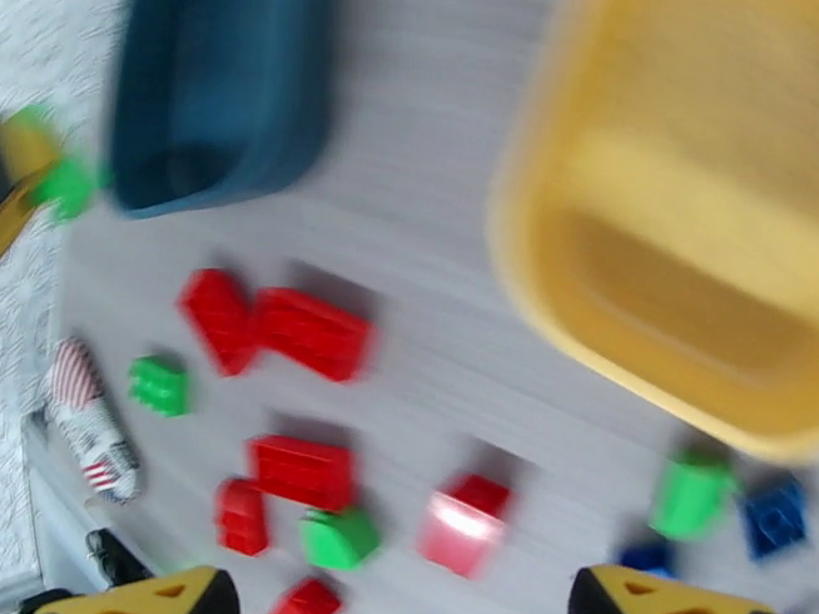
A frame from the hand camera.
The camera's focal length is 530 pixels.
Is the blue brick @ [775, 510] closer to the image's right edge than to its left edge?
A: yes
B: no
A

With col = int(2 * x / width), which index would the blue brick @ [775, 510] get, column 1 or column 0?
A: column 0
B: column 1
B

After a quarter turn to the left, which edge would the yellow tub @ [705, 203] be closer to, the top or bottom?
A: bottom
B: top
B

